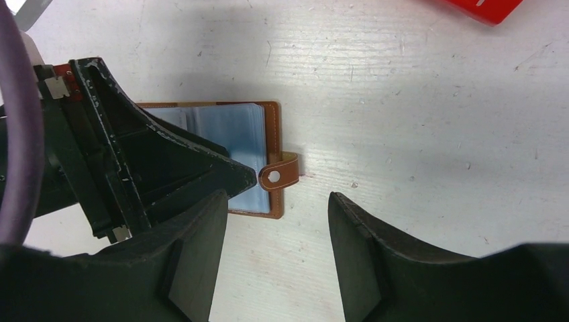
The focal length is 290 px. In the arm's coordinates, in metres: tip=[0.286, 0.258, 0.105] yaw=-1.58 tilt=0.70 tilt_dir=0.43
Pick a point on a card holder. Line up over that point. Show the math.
Card holder: pixel (279, 174)
Where the gripper would land: (319, 154)
Offset right in the image ≈ -0.025 m
Offset up in the image ≈ -0.011 m
Image right, in the arm's axes = (cos(yaw), sin(yaw)) = (cos(-1.58), sin(-1.58)) = (-0.009, -1.000)
Image up, in the arm's axes = (-sin(yaw), cos(yaw)) = (1.000, -0.009)
Move = offset right × image right + offset up × image up = -0.025 × (-0.009, -1.000) + (-0.011) × (1.000, -0.009) = (-0.011, 0.025) m
Goal = tip + move = (0.286, 0.258) + (-0.011, 0.025) = (0.275, 0.283) m
Distance to move = √((-0.011)² + 0.025²) = 0.027 m
Lined up to begin with (within 0.02 m)? 0.027 ≥ 0.02, so no
